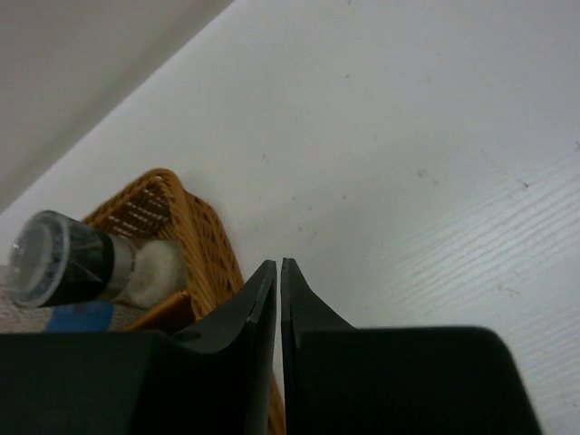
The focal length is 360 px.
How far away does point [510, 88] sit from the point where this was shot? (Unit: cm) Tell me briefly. The z-distance from the camera to point [510, 88] is 25.1 centimeters.
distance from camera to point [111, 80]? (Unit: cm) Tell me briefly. The distance from the camera to point [111, 80] is 50.4 centimeters.
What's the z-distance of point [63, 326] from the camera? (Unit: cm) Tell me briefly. The picture puts point [63, 326] at a depth of 27.4 centimeters.
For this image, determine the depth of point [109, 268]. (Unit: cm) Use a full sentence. The distance from the camera to point [109, 268] comes out to 23.6 centimeters.
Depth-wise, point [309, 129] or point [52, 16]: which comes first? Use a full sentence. Comparing point [309, 129] and point [52, 16], the smaller distance from the camera belongs to point [309, 129].
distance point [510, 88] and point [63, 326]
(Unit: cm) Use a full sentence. The actual distance between point [510, 88] and point [63, 326] is close to 37.8 centimeters.
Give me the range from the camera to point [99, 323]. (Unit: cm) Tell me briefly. The scene depth at point [99, 323] is 29.7 centimeters.
